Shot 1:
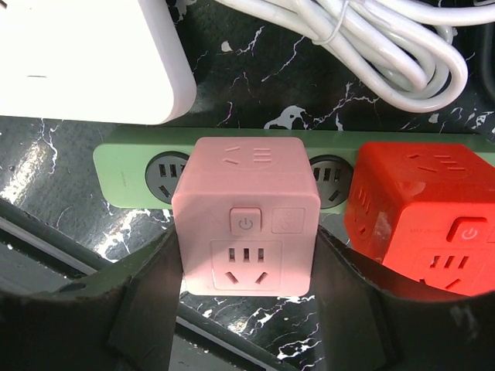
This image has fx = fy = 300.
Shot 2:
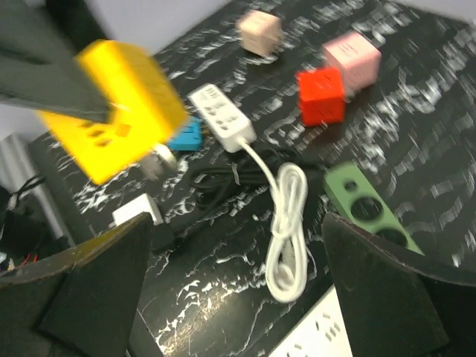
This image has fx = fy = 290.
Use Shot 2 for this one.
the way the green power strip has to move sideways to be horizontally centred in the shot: left.
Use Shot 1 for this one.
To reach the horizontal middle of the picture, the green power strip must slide right.
